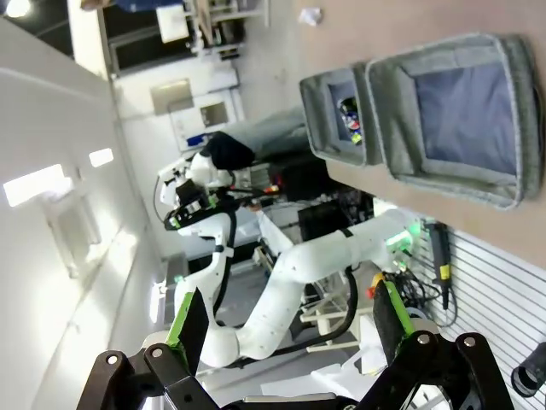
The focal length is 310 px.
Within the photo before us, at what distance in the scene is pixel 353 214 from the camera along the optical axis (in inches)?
115.85

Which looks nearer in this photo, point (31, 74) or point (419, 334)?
point (419, 334)

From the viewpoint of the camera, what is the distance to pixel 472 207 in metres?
0.456

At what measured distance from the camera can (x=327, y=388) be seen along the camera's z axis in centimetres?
101.1

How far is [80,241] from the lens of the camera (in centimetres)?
258.5

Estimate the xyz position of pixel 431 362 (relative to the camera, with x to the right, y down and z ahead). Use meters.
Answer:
(0.053, 0.050, 0.086)

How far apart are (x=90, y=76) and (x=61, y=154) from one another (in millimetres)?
1988

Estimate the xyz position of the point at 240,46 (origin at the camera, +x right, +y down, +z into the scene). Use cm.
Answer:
(-51.6, -272.9, 466.3)

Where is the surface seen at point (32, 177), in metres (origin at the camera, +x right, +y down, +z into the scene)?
(-1.892, -0.275, 1.956)

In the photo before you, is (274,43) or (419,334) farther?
(274,43)

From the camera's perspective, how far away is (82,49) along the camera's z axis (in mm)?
4199

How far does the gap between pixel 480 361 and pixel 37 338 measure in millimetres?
2215

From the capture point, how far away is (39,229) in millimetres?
1915

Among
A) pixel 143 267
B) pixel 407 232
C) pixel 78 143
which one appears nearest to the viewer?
pixel 407 232

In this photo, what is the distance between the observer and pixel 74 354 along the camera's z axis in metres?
1.818

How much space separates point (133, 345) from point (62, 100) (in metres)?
2.827

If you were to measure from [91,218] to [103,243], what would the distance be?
0.364 meters

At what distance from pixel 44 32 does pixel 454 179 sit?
5964 millimetres

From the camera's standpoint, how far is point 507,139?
34.0 cm

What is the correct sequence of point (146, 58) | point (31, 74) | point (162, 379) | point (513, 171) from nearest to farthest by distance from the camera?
point (162, 379) → point (513, 171) → point (31, 74) → point (146, 58)

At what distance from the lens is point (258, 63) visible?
4034 mm

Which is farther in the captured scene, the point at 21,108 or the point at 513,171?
the point at 21,108

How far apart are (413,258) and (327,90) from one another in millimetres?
550
